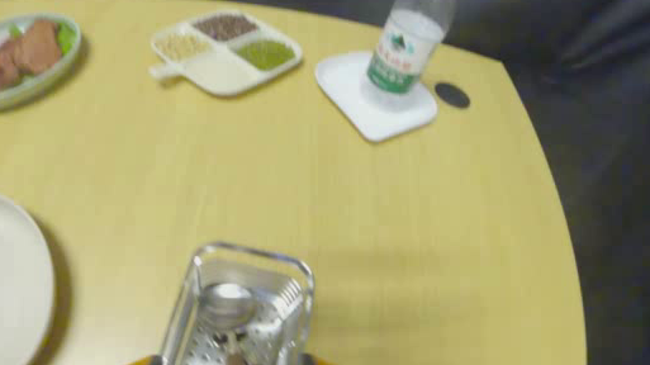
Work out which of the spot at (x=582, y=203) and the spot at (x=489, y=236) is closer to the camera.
The spot at (x=489, y=236).

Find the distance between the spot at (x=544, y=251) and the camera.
433 millimetres.

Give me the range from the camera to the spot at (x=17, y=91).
367 millimetres.

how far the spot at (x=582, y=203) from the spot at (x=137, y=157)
668 millimetres.

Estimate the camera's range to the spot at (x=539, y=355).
357 millimetres.

